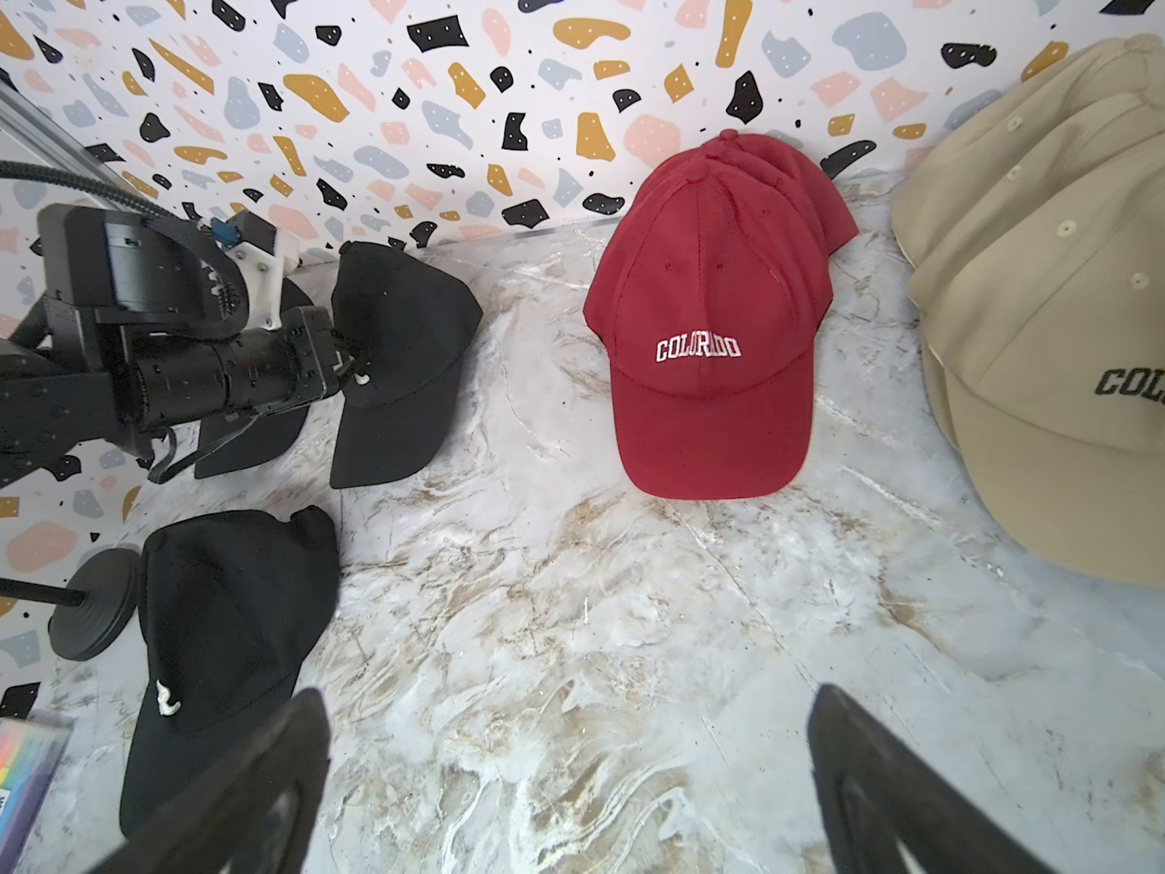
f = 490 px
### When swapping the black cap @ (x=408, y=317) and the tan cap @ (x=1102, y=335), which object travels toward the left of the frame: the black cap @ (x=408, y=317) or the tan cap @ (x=1102, y=335)?
The tan cap.

### Pushing the tan cap @ (x=1102, y=335) rightward: does that bring it nearer the image centre?
No.

### Would a camera move just long enough to touch the tan cap @ (x=1102, y=335) be too short to touch the black cap @ (x=408, y=317)?
Yes.

### Scanning the image right to left, which of the red cap @ (x=708, y=298) or the black cap @ (x=408, y=317) would the arm reach last?
The black cap.

